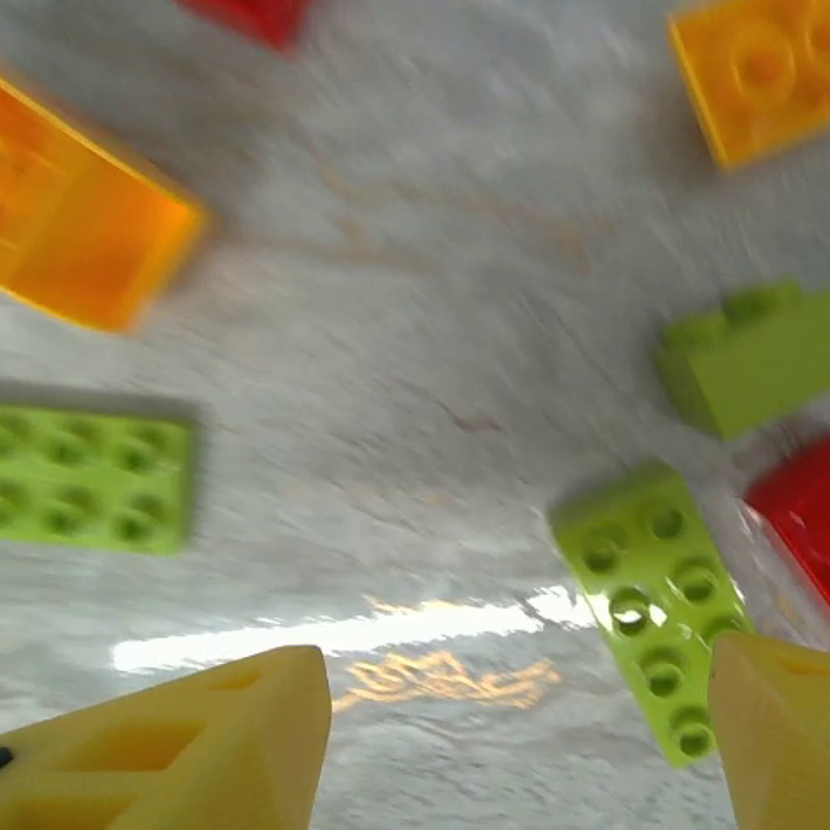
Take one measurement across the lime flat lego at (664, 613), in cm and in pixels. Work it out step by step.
Actual size ≈ 3.1 cm
Opposite edges: (608, 642), (732, 580)
Apparent size = √((732 - 608)² + (642 - 580)²) = 139 px
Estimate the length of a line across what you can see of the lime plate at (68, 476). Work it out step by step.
Actual size ≈ 3.0 cm
Opposite edges: (63, 543), (76, 412)
Apparent size = √((76 - 63)² + (543 - 412)²) = 132 px
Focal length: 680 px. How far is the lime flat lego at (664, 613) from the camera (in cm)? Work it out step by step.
Depth = focal length · actual size / apparent size = 680 · 3.1 / 139 = 15.2 cm
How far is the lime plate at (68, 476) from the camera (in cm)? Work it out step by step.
Depth = focal length · actual size / apparent size = 680 · 3.0 / 132 = 15.5 cm
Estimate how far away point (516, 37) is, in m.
0.155
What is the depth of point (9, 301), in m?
0.159
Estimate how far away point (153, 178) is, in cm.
12.4
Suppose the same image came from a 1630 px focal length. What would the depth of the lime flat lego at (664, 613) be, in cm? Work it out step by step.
Depth = focal length · actual size / apparent size = 1630 · 3.1 / 139 = 36.4 cm
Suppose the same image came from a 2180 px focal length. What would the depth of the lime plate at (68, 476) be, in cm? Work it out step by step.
Depth = focal length · actual size / apparent size = 2180 · 3.0 / 132 = 49.5 cm
